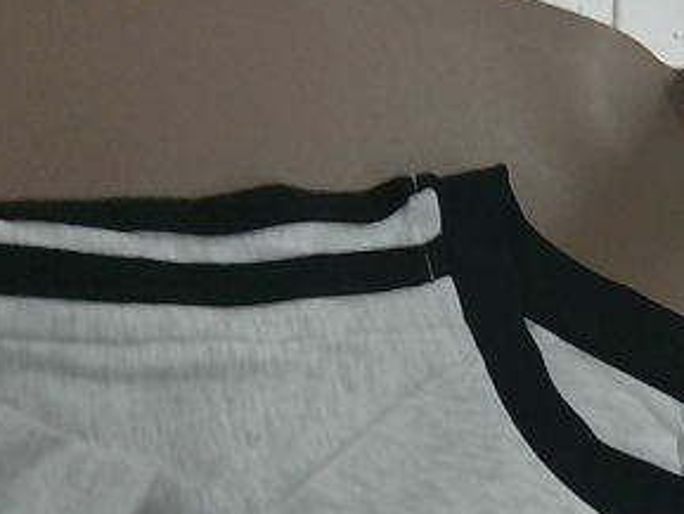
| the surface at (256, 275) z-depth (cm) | 26.5 |
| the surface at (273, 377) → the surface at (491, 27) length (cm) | 14.2 |
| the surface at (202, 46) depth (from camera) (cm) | 29.2 |
